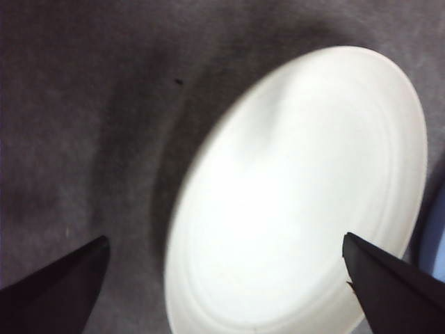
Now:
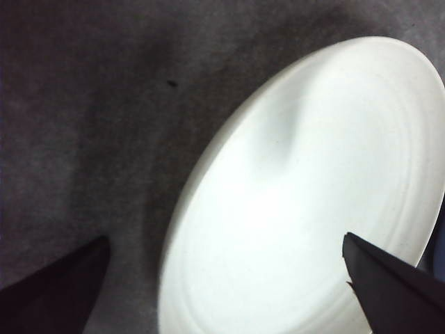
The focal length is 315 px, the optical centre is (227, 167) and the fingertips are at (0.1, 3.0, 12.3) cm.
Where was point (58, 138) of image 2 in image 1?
[84, 124]
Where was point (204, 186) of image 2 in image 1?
[199, 181]
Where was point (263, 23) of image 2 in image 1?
[255, 34]
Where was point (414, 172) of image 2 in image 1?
[395, 172]
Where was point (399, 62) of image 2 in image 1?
[373, 70]
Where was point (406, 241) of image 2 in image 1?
[390, 237]
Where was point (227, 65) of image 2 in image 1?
[225, 68]
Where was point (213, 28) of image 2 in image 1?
[213, 37]
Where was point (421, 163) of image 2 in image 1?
[401, 163]
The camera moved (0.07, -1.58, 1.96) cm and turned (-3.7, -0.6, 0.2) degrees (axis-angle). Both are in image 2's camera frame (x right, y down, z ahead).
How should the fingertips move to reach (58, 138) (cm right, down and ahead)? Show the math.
In image 1: (84, 124)
Lens distortion: small
Without the rotation = (84, 124) rotated by (3.7, 0.6, -0.2) degrees = (86, 104)
Disparity in y = 104 - 138 = -34 px
Pixels from centre = 104 - 167 = -63 px
Depth = (focal length * move down - pixels from centre * move ahead) / disparity = (315 * (-1.58) - (-63) * 1.96) / (-34) = (-497.7 - (-123.48)) / (-34) = -374.22 / (-34) = 11.0 cm
Right of the camera = (x - centre x) * depth / focal length = (58 - 227) * 11.0 / 315 = -5.9 cm
Down from the camera = (y - centre y) * depth / focal length = (138 - 167) * 11.0 / 315 = -1.0 cm
Offset = (right, down, depth) - fingertips = (-5.9, -1.0, 11.0) - (0.1, 3.0, 12.3) = (-6.0, -4.0, -1.3) cm
Is that point where the fingertips would close? no
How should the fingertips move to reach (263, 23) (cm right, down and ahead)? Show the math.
In image 1: (255, 34)
Lens distortion: small
Without the rotation = (255, 34) rotated by (3.7, 0.6, -0.2) degrees = (259, 9)
Disparity in y = 9 - 23 = -14 px
Pixels from centre = 9 - 167 = -158 px
Depth = (focal length * move down - pixels from centre * move ahead) / disparity = (315 * (-1.58) - (-158) * 1.96) / (-14) = (-497.7 - (-309.68)) / (-14) = -188.02 / (-14) = 13.4 cm
Right of the camera = (x - centre x) * depth / focal length = (263 - 227) * 13.4 / 315 = 1.5 cm
Down from the camera = (y - centre y) * depth / focal length = (23 - 167) * 13.4 / 315 = -6.1 cm
Offset = (right, down, depth) - fingertips = (1.5, -6.1, 13.4) - (0.1, 3.0, 12.3) = (1.4, -9.1, 1.1) cm
Is that point where the fingertips would close? no
